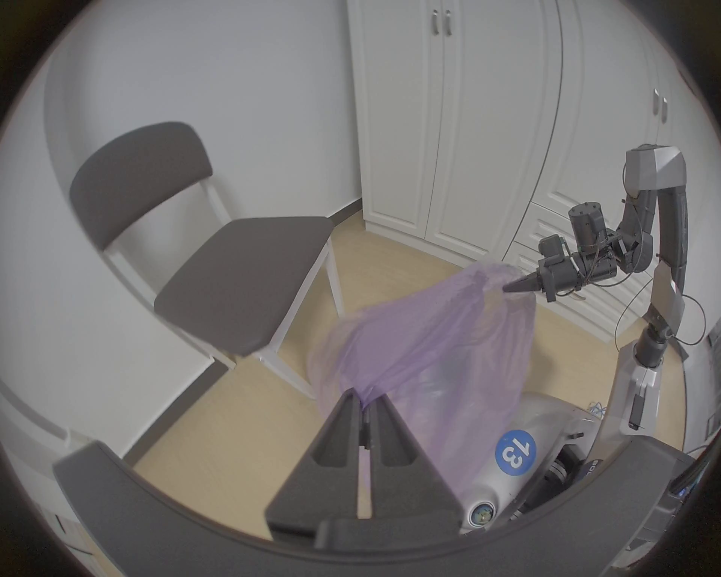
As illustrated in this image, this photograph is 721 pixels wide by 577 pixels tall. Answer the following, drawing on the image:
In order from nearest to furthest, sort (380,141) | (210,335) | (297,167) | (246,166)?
(210,335)
(246,166)
(380,141)
(297,167)

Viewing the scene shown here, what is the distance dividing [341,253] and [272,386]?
755mm

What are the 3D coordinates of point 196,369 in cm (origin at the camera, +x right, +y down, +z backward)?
(-57.6, 28.0, -53.0)

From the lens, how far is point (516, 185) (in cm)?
54.7

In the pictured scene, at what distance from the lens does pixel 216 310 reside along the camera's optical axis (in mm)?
297

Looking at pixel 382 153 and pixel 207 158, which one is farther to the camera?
pixel 382 153

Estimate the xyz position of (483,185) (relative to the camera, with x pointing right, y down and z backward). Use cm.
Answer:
(48.5, -41.2, -63.1)

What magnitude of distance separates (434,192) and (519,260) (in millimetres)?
491

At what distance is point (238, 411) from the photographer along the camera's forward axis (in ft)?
1.803

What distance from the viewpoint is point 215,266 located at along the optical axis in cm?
38.0

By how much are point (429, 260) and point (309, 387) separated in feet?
2.736

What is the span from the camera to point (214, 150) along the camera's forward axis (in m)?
0.515

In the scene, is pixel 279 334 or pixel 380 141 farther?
pixel 380 141

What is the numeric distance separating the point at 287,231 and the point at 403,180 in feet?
2.168

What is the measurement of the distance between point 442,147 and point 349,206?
0.787 meters

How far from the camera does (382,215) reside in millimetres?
1053

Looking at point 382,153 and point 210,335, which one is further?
point 382,153

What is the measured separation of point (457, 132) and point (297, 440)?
47.07 inches

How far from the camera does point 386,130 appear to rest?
70.3cm

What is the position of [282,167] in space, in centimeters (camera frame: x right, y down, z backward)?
(-36.3, -57.3, -78.8)

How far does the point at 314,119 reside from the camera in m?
0.769

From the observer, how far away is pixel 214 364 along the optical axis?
0.588m

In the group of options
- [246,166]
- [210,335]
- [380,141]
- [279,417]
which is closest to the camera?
[210,335]
